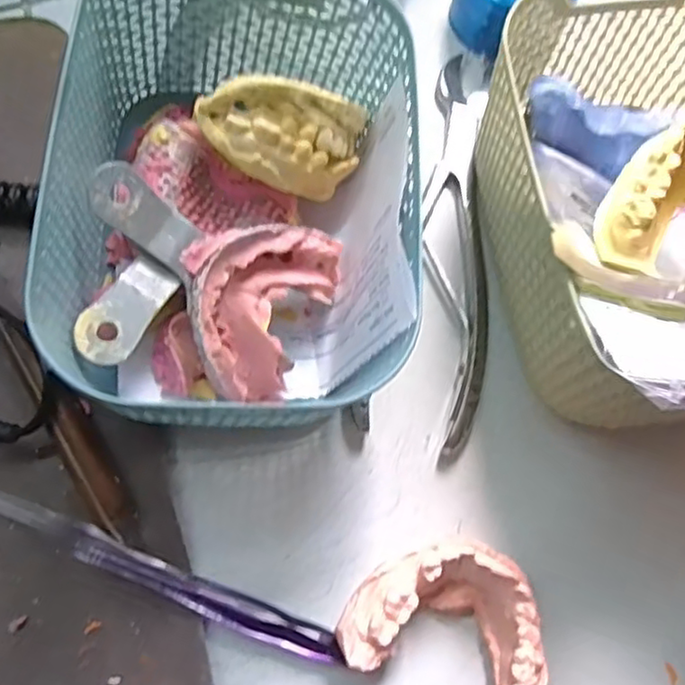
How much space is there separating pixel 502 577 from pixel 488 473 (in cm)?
4.5

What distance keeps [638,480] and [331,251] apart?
153mm

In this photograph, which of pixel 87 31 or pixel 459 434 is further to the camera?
pixel 459 434

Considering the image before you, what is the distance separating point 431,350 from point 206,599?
0.443ft

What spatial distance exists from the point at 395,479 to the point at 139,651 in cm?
11.6

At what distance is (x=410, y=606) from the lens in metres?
0.240

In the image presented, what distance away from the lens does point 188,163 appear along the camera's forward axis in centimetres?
26.0

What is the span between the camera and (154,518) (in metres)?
0.260

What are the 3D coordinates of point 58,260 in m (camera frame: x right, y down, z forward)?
(-0.093, -0.027, 0.213)

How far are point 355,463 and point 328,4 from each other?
0.184m

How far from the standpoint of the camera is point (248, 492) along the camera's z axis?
269mm

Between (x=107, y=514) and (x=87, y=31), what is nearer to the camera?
(x=87, y=31)

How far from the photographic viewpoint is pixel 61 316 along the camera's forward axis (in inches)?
8.50

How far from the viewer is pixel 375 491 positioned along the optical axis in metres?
0.272

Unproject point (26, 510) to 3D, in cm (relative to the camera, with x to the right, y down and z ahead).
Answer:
(-12.0, 6.4, 25.1)

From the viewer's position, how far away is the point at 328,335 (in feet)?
0.923

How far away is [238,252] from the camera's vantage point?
0.242 metres

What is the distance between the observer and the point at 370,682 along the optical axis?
9.94 inches

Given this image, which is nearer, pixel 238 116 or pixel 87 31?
pixel 87 31

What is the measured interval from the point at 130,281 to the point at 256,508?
10.3 cm

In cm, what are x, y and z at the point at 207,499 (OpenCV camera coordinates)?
(-5.4, 6.3, 26.6)
